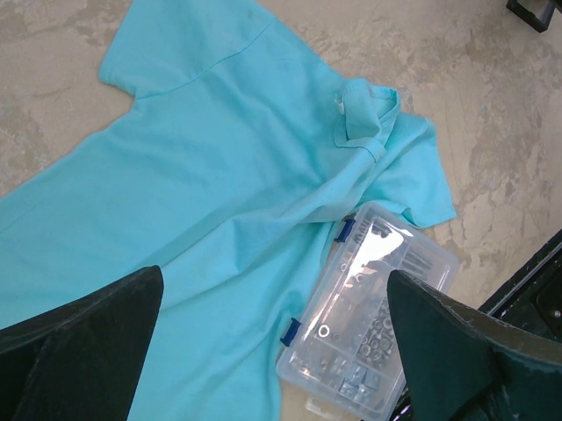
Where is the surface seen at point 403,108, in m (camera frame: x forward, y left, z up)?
(0.465, -0.152, 0.127)

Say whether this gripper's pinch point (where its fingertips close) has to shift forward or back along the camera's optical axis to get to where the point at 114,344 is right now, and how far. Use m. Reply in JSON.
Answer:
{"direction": "back", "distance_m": 0.040}

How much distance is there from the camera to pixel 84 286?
35.9 centimetres

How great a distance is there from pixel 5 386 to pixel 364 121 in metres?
0.358

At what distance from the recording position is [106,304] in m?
0.105

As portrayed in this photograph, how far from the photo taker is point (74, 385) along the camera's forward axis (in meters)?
0.089

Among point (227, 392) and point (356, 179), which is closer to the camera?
point (356, 179)

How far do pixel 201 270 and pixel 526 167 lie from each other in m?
0.457

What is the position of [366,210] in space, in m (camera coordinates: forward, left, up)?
(0.398, -0.090, 0.000)

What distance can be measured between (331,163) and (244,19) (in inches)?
7.28

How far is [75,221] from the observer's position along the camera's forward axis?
0.361m

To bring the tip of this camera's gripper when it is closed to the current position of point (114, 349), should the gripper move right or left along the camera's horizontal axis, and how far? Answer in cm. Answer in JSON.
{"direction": "left", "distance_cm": 4.5}

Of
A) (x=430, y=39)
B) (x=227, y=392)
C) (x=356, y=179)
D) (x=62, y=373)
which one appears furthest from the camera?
(x=430, y=39)

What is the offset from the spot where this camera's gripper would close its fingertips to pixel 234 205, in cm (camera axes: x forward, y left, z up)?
(25.0, 4.6, 3.0)

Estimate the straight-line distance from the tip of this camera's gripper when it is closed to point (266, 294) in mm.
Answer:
260

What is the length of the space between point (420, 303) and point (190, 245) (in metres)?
0.306

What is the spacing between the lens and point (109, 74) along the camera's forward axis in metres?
0.376

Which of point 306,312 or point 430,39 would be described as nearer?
point 306,312

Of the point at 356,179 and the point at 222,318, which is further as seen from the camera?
the point at 222,318

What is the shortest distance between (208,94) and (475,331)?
0.369 meters

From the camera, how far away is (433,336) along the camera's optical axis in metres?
0.099

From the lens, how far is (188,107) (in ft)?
1.287

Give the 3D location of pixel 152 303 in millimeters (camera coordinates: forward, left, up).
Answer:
(139, 47, -34)

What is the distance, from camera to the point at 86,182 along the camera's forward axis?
1.197 ft

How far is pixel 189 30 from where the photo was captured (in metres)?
0.397

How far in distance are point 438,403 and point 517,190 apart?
1.649ft

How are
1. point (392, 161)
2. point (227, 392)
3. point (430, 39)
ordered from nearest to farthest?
point (227, 392) < point (392, 161) < point (430, 39)
